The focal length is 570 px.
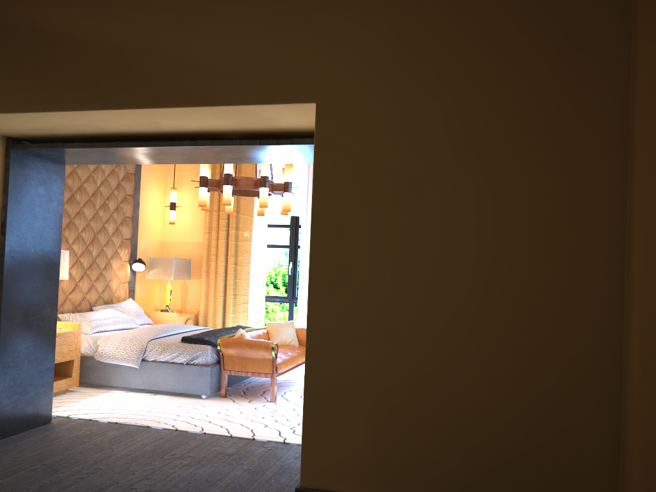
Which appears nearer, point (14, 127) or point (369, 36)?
point (369, 36)

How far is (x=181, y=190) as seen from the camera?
8485 mm

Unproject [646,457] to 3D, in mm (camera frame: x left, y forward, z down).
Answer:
(-1256, 2244, 787)

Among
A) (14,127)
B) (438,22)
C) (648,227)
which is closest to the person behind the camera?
(648,227)

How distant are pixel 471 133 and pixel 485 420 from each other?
140 centimetres

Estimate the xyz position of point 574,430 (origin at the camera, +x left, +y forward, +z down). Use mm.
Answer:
(-1142, 2634, 799)

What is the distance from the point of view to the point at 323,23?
3.00 metres

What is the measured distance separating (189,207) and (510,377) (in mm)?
6578

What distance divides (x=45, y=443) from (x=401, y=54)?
358 centimetres

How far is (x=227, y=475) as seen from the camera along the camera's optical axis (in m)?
3.61

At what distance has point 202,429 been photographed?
15.0ft

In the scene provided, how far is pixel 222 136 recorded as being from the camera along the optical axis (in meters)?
3.84

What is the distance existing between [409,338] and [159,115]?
195 cm

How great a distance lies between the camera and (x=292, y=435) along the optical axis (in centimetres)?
451

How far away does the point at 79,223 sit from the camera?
6601mm

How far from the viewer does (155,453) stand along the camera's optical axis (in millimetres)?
3960

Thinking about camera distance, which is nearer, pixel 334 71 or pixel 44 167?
pixel 334 71

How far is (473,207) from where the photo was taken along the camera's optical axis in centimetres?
278

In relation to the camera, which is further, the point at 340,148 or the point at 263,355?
the point at 263,355

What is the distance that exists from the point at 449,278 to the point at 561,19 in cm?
135

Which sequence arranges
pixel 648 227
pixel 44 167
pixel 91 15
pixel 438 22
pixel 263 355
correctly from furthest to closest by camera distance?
1. pixel 263 355
2. pixel 44 167
3. pixel 91 15
4. pixel 438 22
5. pixel 648 227

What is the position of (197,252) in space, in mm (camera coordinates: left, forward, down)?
(1924, 8384, -86)

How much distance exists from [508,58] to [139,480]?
3.16m
